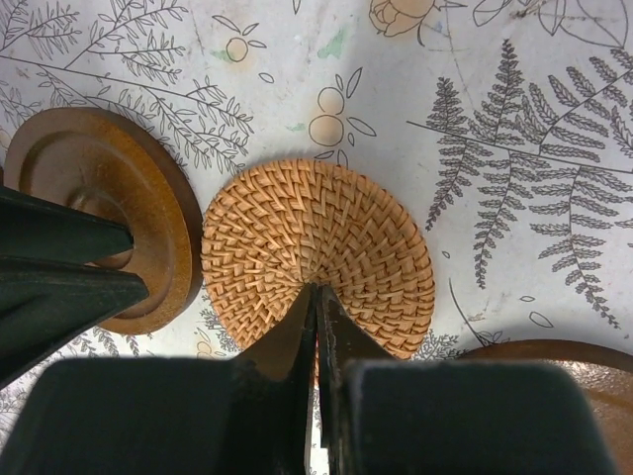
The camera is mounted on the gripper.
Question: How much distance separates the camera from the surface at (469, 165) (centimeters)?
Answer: 12.4 cm.

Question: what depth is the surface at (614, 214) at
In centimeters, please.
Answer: 11.5 cm.

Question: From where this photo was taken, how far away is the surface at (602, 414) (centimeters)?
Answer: 12.8 cm.

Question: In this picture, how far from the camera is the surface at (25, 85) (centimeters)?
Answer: 17.4 cm.

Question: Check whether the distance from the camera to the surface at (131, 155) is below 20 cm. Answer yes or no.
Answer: Yes.

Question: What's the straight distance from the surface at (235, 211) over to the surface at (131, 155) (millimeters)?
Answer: 49 mm.

